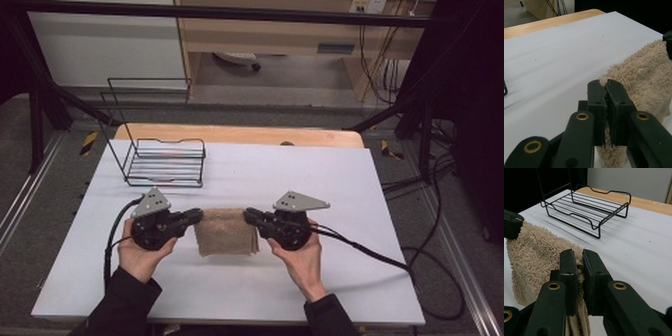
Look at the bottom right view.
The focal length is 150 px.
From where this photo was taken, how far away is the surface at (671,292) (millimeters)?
Measured from the camera, the surface at (671,292) is 246 mm away.

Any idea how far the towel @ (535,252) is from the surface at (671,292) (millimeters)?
Taking depth into account, the towel @ (535,252) and the surface at (671,292) are 209 mm apart.

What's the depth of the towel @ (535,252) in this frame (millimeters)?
Measured from the camera, the towel @ (535,252) is 148 mm away.

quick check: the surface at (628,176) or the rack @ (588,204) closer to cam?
Between the surface at (628,176) and the rack @ (588,204), the one that comes first in depth is the rack @ (588,204).

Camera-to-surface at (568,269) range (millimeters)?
Looking through the camera, the surface at (568,269) is about 81 mm away.

